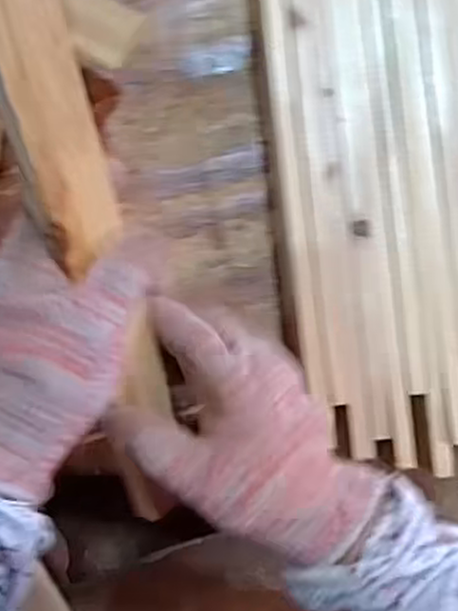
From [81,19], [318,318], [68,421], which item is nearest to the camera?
[68,421]

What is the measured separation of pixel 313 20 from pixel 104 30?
0.522ft

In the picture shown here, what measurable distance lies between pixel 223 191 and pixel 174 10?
5.64 inches

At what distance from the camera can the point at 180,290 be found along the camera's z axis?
56.3 cm

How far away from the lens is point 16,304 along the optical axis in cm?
33.2

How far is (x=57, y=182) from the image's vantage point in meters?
0.335

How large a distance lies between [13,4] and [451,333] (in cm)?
38.8

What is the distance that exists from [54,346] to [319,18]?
34.4 cm

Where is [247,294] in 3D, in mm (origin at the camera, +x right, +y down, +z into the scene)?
(14, -9, 575)

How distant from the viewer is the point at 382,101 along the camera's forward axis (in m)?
0.551

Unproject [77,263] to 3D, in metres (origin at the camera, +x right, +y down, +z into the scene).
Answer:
(-0.072, -0.020, 0.351)

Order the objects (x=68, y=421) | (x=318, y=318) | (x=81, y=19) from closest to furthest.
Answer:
(x=68, y=421) < (x=81, y=19) < (x=318, y=318)

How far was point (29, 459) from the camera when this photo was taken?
0.334m

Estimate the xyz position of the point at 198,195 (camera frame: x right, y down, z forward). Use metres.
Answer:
(-0.023, -0.084, 0.571)

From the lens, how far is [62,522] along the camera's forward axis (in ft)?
3.861

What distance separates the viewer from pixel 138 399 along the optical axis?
0.399m

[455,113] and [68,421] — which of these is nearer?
[68,421]

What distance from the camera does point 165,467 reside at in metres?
0.377

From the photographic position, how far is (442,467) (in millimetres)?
562

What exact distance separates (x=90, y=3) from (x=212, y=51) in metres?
0.125

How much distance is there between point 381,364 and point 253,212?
149mm

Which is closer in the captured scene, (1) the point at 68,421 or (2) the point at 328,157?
(1) the point at 68,421
